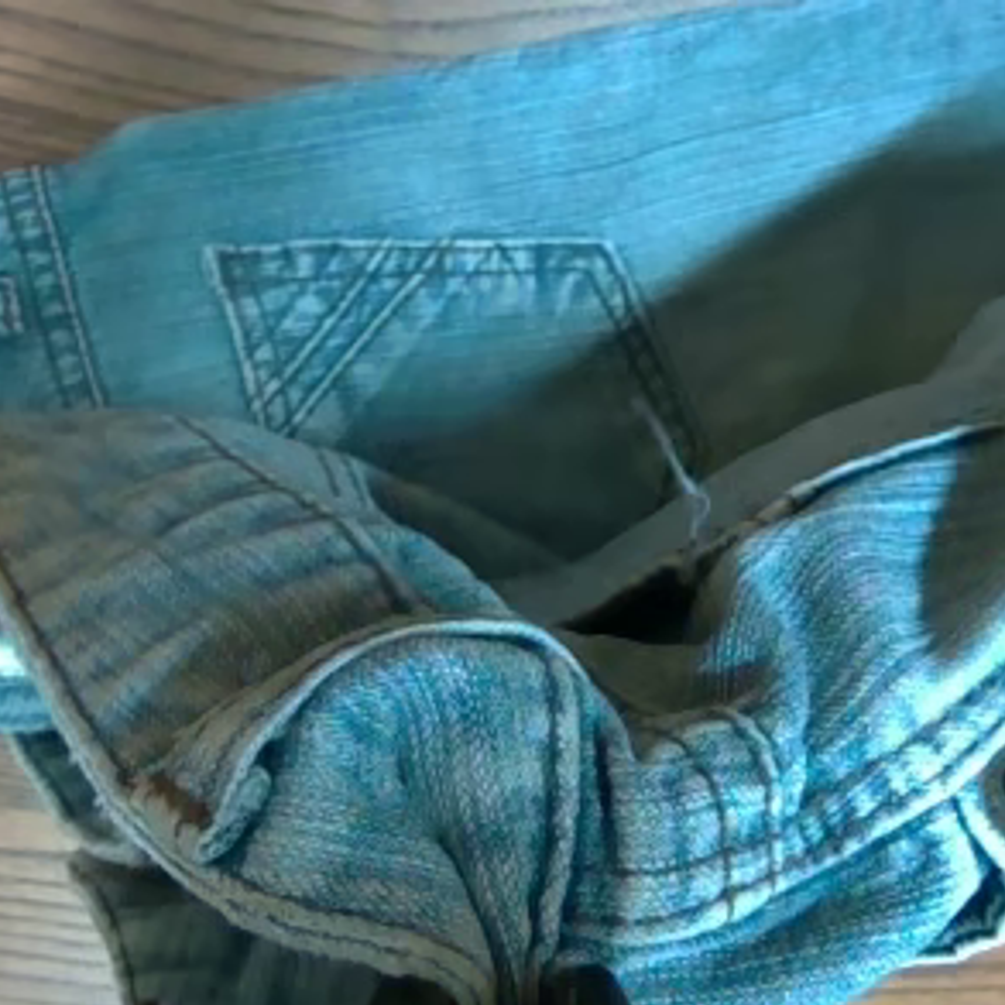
The back pocket has a width of 66 millimeters.
End to end, the back pocket spans about 113 millimeters.
The range from the camera to the back pocket is 292 millimeters.
